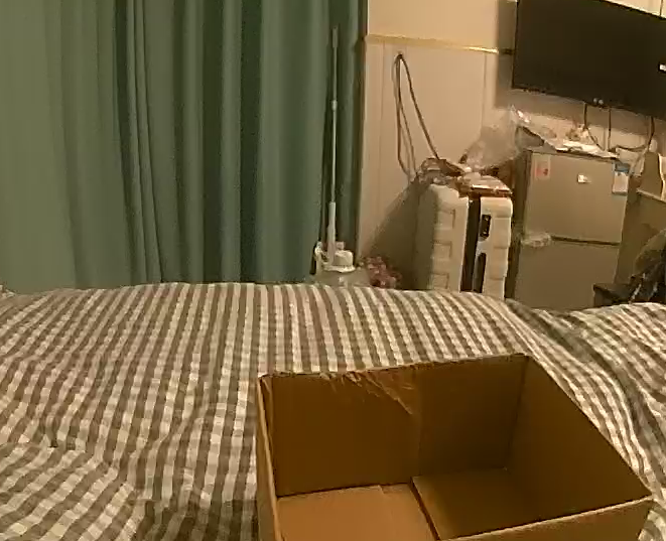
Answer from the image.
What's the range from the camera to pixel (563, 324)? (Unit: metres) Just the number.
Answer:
0.819
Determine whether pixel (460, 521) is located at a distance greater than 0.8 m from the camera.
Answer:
No.
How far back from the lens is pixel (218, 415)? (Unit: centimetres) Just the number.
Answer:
55.3
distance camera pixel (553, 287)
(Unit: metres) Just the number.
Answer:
2.127
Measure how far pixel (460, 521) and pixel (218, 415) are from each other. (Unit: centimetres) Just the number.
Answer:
24.2
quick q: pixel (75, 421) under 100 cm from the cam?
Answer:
Yes.
